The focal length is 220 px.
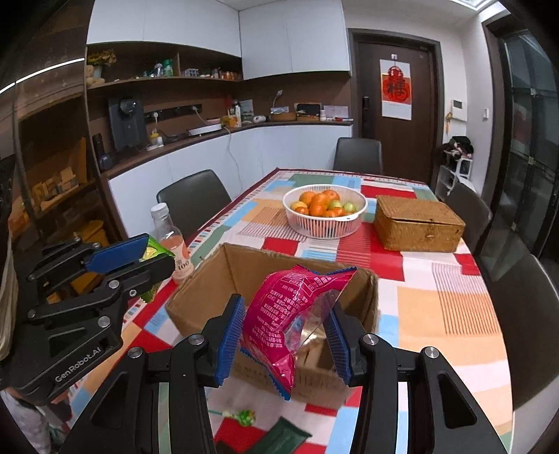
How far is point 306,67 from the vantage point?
4.683 feet

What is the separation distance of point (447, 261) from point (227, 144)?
5.190 ft

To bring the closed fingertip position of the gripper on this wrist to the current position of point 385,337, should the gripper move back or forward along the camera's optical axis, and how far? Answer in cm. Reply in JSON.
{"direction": "forward", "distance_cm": 19.0}

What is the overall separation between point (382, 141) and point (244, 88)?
164.5 cm

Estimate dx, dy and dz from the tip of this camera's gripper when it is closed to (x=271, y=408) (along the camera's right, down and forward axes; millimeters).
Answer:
(-17, 204, 111)

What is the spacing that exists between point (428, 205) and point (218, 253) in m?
0.589

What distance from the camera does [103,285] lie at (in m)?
0.088

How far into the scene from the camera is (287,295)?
4.13 inches

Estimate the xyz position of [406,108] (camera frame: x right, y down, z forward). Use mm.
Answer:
(1300, -1394, 1681)

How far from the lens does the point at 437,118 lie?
1503mm

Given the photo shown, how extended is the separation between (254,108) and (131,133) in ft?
4.774

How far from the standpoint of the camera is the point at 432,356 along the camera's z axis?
6.1cm

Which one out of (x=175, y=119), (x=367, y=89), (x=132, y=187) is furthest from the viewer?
(x=367, y=89)

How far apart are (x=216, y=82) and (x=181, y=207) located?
1.534m

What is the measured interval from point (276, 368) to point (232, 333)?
30mm

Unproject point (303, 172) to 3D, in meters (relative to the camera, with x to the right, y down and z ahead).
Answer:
(0.113, -0.372, 1.140)

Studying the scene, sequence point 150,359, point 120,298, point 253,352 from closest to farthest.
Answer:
point 150,359, point 120,298, point 253,352

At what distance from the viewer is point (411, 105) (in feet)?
5.368

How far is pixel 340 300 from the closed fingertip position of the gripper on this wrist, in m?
0.195

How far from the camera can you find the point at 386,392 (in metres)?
0.050

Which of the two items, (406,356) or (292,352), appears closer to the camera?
(406,356)

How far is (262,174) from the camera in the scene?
2138 millimetres

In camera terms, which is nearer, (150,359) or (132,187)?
(150,359)

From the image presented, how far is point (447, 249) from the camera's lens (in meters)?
0.480

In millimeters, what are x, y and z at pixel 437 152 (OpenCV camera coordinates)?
(1594, -912, 1659)

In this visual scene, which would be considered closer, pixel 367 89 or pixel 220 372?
pixel 220 372

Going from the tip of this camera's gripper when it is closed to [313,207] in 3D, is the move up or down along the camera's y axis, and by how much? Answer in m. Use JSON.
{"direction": "up", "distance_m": 0.126}
